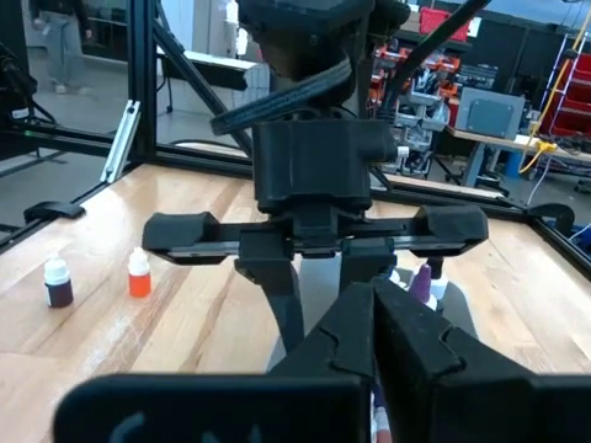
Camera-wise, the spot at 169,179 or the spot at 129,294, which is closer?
spot at 129,294
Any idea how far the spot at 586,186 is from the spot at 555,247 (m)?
4.185
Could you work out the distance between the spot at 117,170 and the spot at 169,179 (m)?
0.076
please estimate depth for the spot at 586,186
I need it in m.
3.872
